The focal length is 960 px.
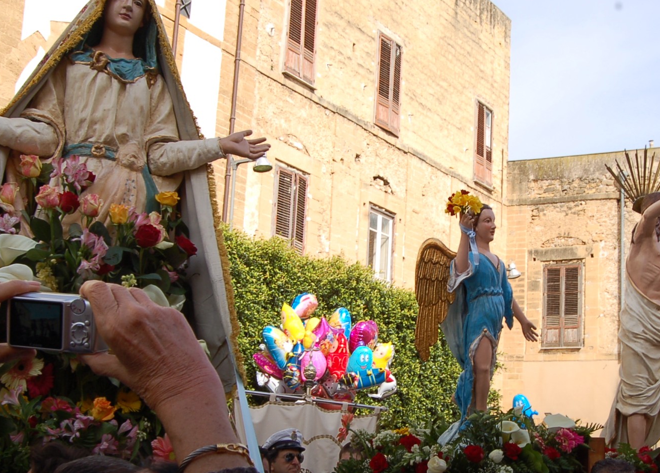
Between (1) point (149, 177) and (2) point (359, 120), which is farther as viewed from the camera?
(2) point (359, 120)

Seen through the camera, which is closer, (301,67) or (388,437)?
(388,437)

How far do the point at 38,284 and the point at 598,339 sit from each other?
21.1 metres

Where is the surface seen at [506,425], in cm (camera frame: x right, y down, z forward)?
(87, 93, 467)

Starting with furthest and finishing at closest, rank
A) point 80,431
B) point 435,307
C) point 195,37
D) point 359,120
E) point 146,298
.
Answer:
1. point 359,120
2. point 195,37
3. point 435,307
4. point 80,431
5. point 146,298

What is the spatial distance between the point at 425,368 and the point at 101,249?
14.2 meters

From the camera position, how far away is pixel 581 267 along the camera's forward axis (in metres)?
22.6

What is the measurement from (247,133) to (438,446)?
177cm

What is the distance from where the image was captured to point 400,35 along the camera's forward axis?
66.2ft

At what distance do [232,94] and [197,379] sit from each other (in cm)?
1480

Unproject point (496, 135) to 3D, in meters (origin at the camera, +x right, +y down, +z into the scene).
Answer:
(4.11, -2.49, 23.69)

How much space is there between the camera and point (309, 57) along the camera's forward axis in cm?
1795

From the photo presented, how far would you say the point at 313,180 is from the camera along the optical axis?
1774cm

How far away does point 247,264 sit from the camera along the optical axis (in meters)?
15.3

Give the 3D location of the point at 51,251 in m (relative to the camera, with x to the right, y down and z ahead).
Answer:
(-1.28, 0.07, 4.46)

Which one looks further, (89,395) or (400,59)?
(400,59)

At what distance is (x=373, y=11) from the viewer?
19.5m

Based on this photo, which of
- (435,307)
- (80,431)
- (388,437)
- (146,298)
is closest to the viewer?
(146,298)

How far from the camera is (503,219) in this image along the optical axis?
23564 mm

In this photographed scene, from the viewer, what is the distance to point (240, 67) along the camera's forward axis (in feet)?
53.5

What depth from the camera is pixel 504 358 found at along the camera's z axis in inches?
910

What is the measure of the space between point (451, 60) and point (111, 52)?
17535 millimetres

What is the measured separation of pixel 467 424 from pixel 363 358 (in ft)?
32.1
